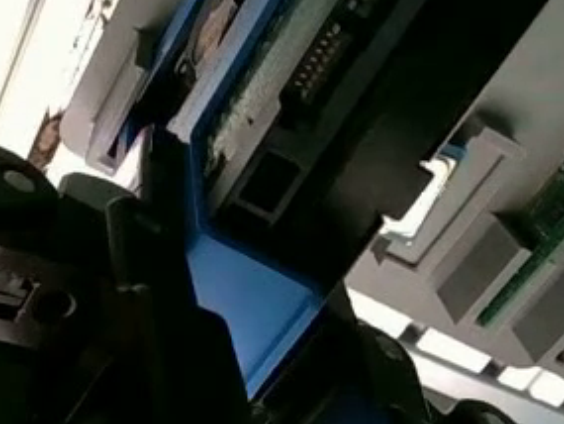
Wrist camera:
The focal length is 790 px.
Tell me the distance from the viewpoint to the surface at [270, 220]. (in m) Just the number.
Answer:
0.118
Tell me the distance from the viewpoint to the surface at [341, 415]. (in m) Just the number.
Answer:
0.118
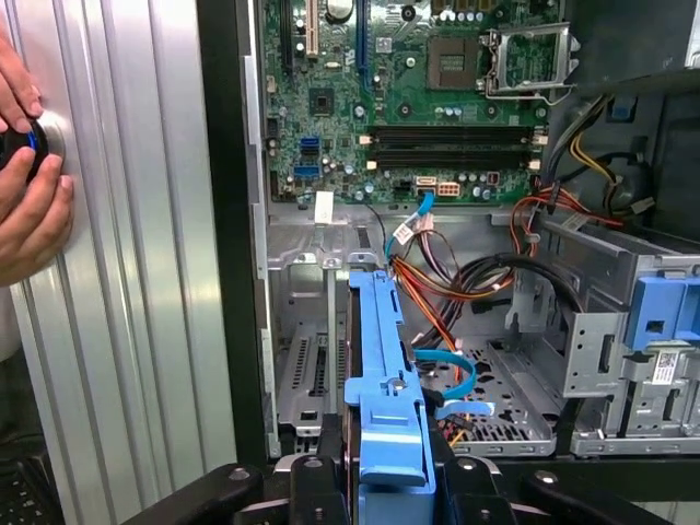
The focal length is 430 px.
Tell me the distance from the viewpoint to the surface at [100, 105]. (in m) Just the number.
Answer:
0.383
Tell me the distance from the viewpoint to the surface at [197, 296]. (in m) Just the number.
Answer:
0.437
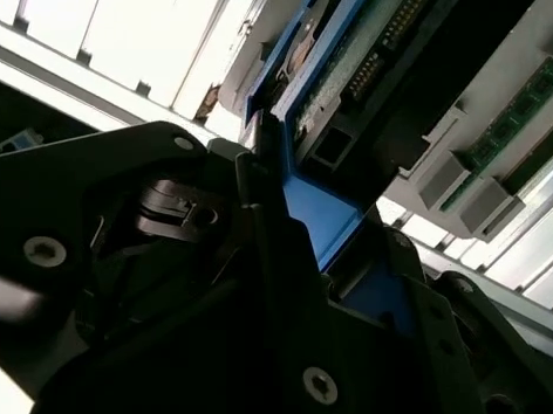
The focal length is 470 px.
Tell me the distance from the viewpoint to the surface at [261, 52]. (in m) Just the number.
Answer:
0.263
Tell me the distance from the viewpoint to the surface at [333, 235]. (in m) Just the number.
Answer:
0.128
